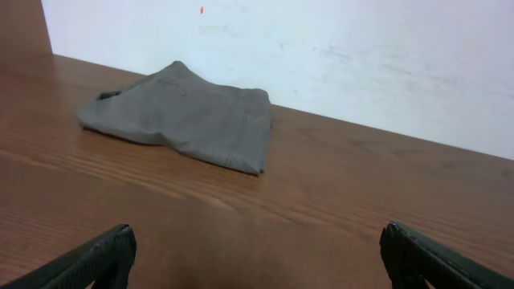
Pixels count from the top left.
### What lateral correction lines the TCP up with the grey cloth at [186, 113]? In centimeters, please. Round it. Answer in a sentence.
For the fingers to line up with the grey cloth at [186, 113], the hand should shift 12 centimeters left.

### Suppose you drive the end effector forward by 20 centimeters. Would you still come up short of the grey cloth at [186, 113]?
yep

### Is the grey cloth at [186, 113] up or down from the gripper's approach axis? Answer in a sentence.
In the tool frame, pointing straight at the grey cloth at [186, 113] requires the gripper to move down.

